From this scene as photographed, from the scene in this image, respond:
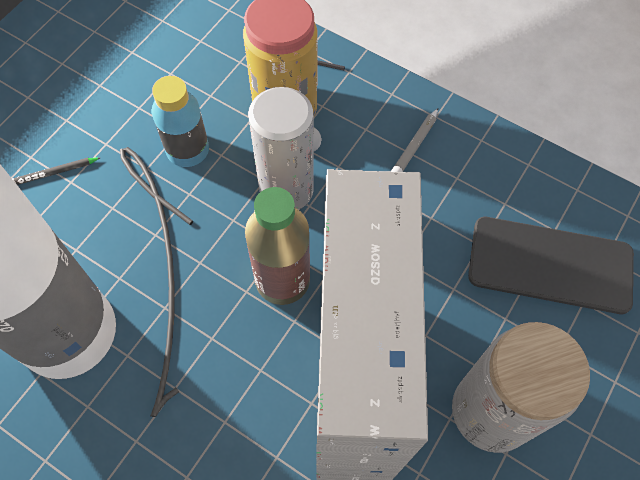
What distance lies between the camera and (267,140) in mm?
561

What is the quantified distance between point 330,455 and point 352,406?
75 millimetres

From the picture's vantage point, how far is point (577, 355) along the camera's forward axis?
0.468m

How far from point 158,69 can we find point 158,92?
0.477 feet

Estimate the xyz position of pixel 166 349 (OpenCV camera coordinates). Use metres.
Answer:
(-0.135, 0.097, 0.613)

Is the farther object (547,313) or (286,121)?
(547,313)

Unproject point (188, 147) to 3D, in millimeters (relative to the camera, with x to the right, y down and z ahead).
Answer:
(-127, -89, 668)

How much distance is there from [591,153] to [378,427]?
1.500 metres

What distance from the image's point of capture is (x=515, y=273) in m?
0.642

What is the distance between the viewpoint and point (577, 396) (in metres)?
0.456

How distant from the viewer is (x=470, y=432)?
560mm

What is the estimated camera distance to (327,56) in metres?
0.758

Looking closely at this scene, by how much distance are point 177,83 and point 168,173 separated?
10.6 centimetres

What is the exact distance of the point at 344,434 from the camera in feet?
1.235

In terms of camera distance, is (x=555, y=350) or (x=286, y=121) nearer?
(x=555, y=350)

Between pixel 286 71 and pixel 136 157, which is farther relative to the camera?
pixel 136 157

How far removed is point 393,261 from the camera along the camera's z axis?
420 millimetres

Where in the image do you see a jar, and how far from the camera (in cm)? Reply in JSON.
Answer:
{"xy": [281, 47], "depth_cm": 59.8}
